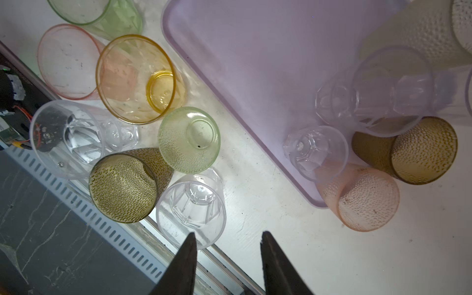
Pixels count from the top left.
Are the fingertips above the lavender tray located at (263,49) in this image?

no

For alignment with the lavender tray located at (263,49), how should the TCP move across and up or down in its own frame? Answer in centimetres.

5 centimetres to the right and 10 centimetres up

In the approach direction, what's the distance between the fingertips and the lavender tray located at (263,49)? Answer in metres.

0.22 metres

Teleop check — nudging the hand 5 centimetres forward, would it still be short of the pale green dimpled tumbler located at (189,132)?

yes

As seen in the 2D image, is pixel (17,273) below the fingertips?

yes

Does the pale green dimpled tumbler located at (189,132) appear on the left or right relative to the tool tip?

left

